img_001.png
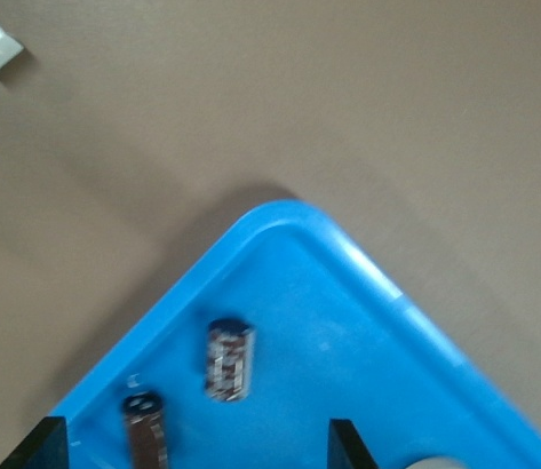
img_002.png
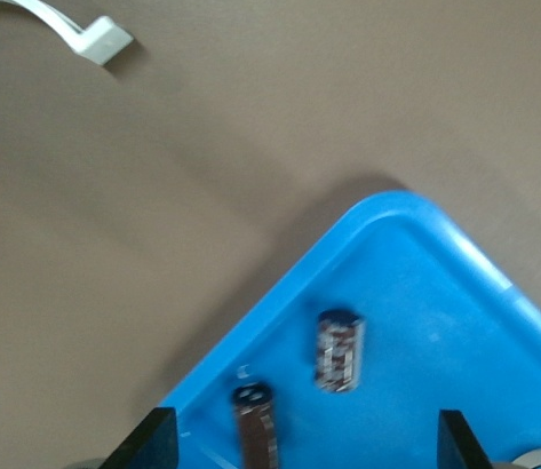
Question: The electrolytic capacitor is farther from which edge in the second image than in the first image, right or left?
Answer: left

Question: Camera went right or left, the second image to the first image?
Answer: right

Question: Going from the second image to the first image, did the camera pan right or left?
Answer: right

